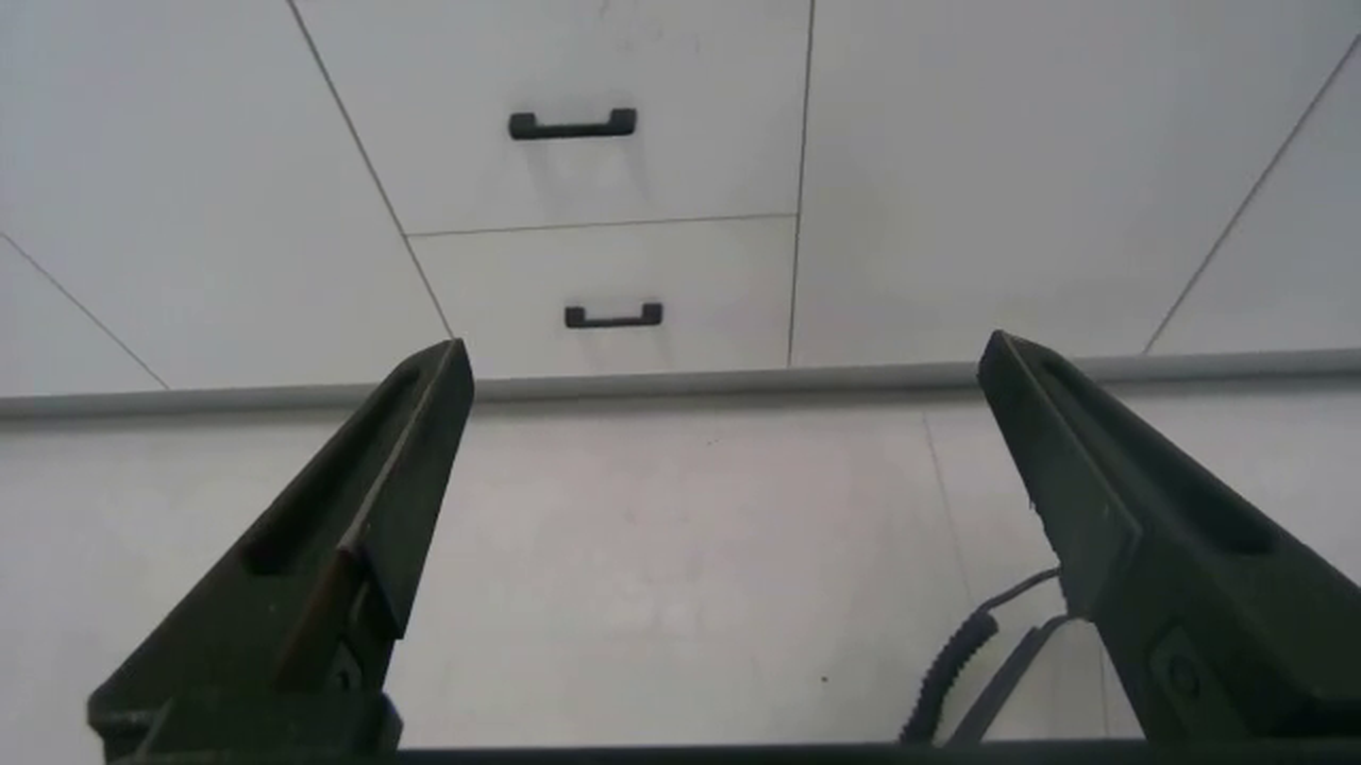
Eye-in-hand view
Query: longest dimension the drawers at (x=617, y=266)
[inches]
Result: It measures roughly 14.6 in.
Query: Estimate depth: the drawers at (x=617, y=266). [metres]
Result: I'd estimate 0.708 m.
